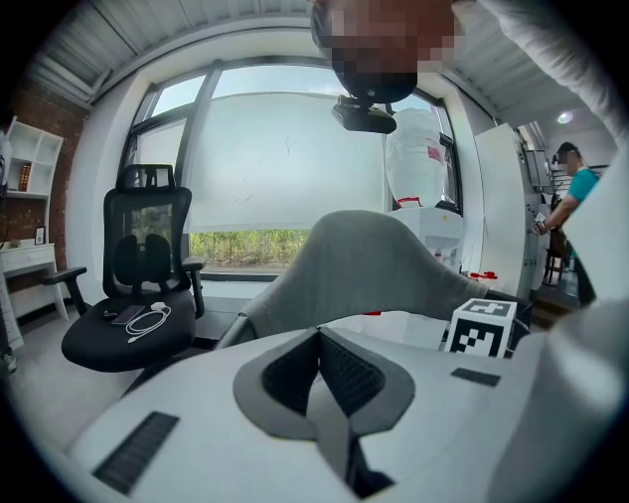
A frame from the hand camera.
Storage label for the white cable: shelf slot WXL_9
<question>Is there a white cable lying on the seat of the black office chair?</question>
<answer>Yes, there is.</answer>
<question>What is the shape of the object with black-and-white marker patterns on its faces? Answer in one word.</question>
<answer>Cube</answer>
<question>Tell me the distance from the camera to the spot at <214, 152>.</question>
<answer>Approximately 94.7 centimetres</answer>
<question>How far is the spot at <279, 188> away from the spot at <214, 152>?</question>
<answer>Approximately 65.6 centimetres</answer>
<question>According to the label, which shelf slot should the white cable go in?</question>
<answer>The white cable should go in shelf slot WXL_9.</answer>
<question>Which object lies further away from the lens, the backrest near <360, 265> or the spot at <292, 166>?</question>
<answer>The spot at <292, 166></answer>
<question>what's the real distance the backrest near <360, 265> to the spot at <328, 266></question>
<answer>Approximately 8.4 centimetres</answer>
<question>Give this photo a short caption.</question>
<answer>Fisheye view of a room with office chairs</answer>
